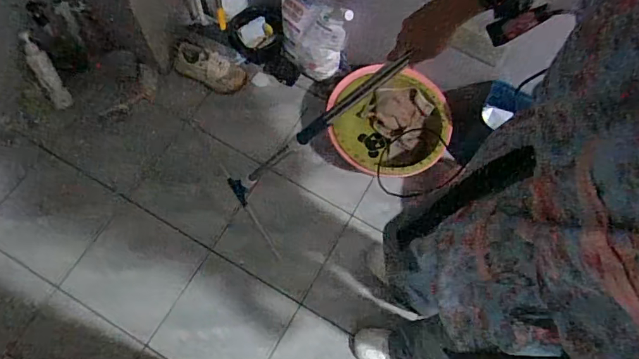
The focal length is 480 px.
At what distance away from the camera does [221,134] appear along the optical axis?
4.782 ft

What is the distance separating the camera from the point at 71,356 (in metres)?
1.227

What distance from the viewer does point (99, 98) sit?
1.492 metres

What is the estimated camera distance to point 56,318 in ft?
4.141

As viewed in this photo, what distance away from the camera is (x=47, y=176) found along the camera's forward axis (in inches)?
55.10

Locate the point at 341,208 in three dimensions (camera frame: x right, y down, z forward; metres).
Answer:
(0.064, 0.084, 1.388)

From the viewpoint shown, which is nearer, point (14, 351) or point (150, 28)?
point (14, 351)

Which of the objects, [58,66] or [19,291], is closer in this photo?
[19,291]

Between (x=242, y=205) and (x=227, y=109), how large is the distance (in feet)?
1.036

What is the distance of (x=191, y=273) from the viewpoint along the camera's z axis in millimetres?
1323

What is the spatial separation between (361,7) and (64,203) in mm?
1010

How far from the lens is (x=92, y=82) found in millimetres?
1469

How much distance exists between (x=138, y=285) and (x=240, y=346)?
0.326 meters

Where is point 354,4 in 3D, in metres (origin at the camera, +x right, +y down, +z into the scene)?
(0.095, -0.476, 1.292)

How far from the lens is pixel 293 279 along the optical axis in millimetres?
1333

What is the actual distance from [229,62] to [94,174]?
0.529m

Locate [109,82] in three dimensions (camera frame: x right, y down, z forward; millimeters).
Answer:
(-655, -303, 1483)

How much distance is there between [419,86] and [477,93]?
0.165m

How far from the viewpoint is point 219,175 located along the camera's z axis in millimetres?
1403

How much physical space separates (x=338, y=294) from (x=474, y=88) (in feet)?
2.247
